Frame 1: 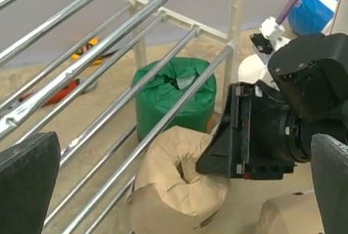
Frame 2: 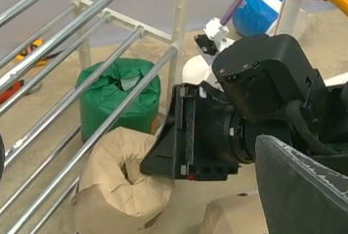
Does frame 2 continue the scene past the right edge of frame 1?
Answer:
yes
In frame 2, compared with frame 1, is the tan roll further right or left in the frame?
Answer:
left
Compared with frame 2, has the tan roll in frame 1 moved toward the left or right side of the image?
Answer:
right
